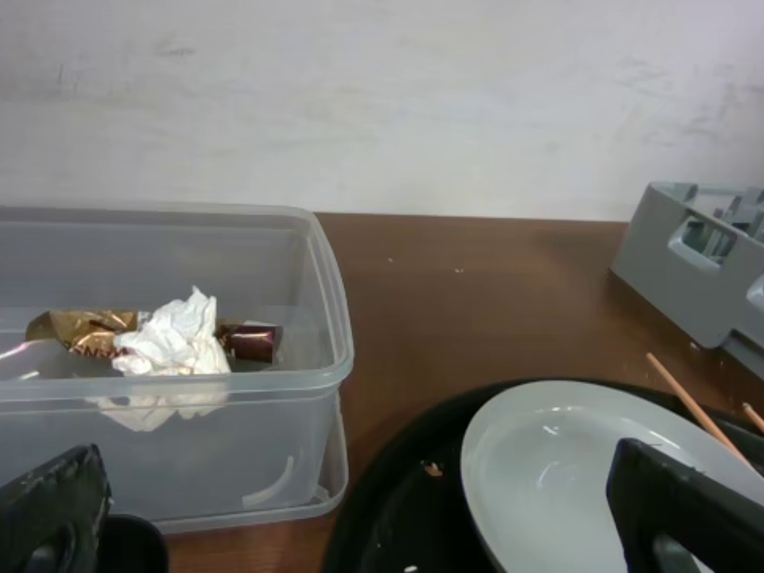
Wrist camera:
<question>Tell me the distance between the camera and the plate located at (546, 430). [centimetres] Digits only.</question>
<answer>34.3</answer>
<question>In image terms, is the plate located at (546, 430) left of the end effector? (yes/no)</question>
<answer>No</answer>
